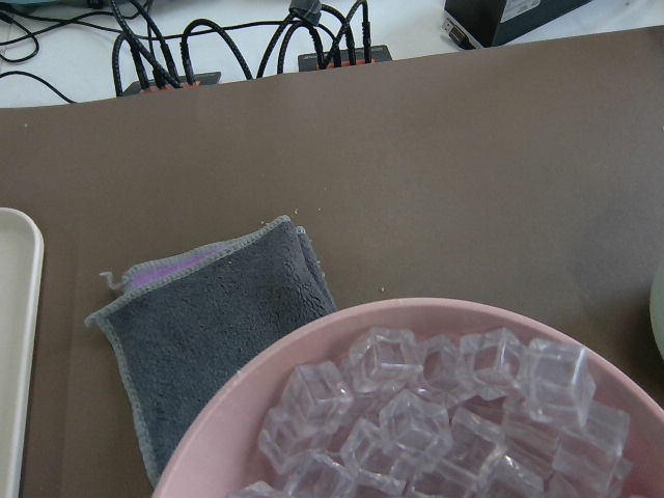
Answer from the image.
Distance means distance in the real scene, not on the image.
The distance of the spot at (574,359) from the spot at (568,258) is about 0.132m.
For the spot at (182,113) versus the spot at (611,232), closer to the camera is the spot at (611,232).
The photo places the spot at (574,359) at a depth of 0.181m.
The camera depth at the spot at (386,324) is 0.194m.
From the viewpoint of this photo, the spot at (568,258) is 0.296m away.
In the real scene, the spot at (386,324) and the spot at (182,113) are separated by 0.248m, point to point.
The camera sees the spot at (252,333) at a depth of 0.275m.
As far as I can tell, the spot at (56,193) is 0.332m from the camera.
